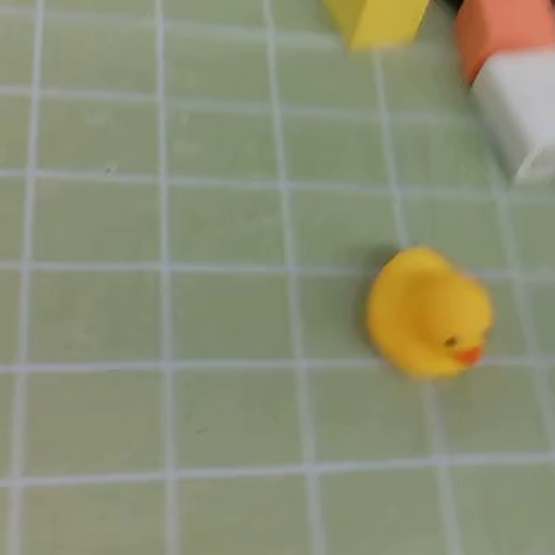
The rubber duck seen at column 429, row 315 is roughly five centimetres across.
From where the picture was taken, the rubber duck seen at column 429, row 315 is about forty-two centimetres away.
